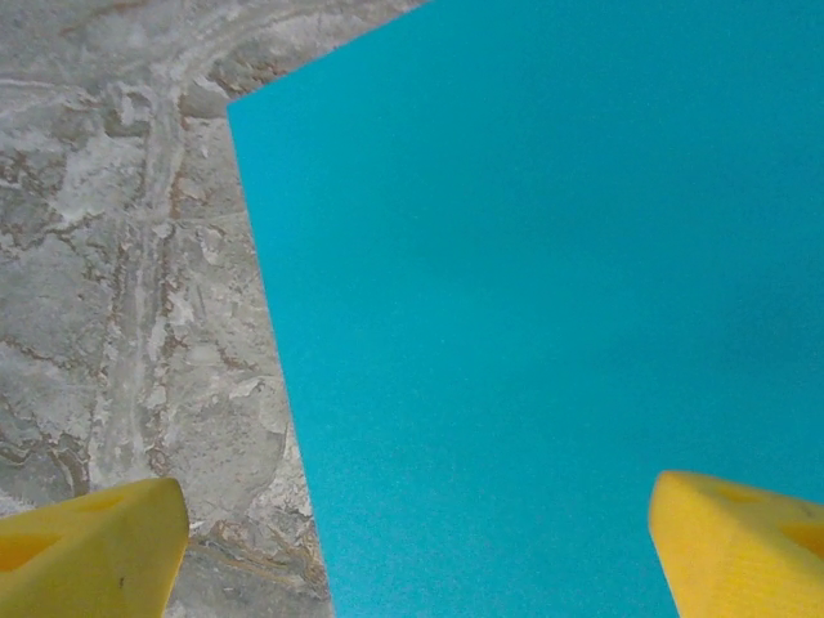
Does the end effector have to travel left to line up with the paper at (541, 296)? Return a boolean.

False

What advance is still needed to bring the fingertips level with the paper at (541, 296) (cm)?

5.3

